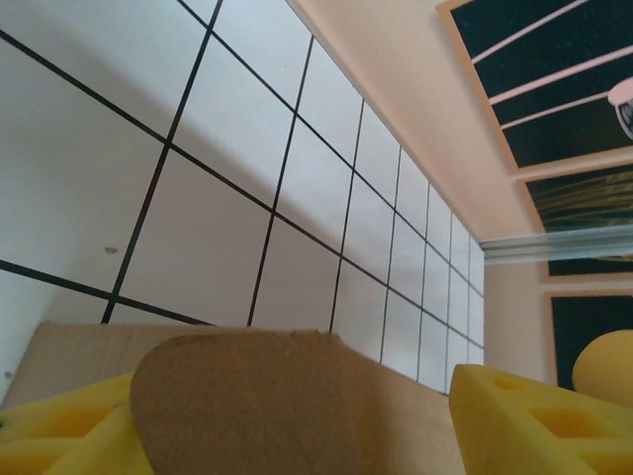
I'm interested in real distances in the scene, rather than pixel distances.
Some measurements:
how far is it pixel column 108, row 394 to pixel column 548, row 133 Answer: 0.597 m
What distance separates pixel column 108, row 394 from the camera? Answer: 0.074 m
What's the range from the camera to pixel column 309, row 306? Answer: 0.339 m
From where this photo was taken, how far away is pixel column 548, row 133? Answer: 0.522 m
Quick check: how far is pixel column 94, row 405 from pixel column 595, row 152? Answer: 0.660 m
